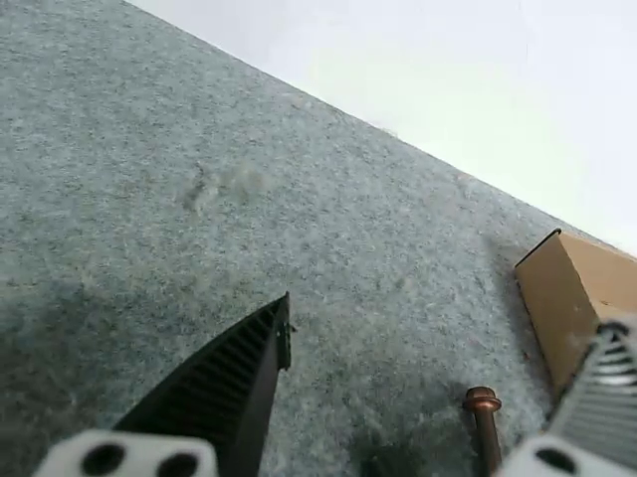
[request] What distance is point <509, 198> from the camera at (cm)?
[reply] 45.9cm
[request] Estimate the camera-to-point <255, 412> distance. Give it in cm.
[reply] 9.5cm
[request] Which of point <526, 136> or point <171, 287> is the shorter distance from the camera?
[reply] point <171, 287>
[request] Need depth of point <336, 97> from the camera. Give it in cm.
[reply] 43.7cm
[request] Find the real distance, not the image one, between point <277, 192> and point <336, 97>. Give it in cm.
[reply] 16.7cm
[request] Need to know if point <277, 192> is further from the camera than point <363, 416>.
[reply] yep
